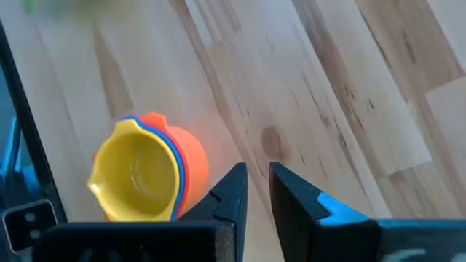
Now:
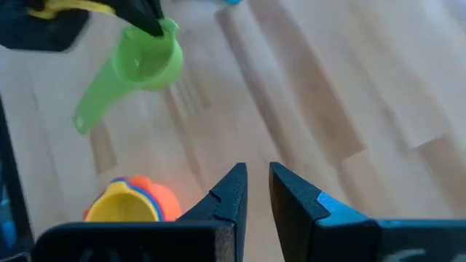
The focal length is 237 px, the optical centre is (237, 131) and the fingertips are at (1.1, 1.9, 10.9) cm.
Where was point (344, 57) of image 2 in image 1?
out of view
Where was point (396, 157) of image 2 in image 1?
out of view
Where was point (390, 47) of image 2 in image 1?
out of view
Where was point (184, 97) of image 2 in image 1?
[205, 14]
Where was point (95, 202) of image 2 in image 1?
[104, 143]
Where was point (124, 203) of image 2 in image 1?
[138, 146]
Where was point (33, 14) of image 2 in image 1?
out of view
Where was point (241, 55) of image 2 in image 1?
out of view
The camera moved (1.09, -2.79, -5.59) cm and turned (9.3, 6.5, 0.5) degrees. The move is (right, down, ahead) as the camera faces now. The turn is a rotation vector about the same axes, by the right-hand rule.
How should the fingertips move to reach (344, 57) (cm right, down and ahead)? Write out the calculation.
In image 1: out of view, so can't triangulate
Estimated depth ≈ 27.2 cm
Right of the camera ≈ 12.4 cm
Down from the camera ≈ -8.7 cm
From the fingertips = (right, down, depth) - fingertips = (12.4, -8.7, 27.2) - (1.1, 1.9, 10.9) = (11.3, -10.6, 16.3) cm
Would closing now pinch that exact spot? no
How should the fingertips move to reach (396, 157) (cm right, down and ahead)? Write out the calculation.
In image 1: out of view, so can't triangulate
Estimated depth ≈ 24.9 cm
Right of the camera ≈ 16.9 cm
Down from the camera ≈ 2.7 cm
From the fingertips = (right, down, depth) - fingertips = (16.9, 2.7, 24.9) - (1.1, 1.9, 10.9) = (15.8, 0.8, 14.0) cm
Would closing now pinch that exact spot? no
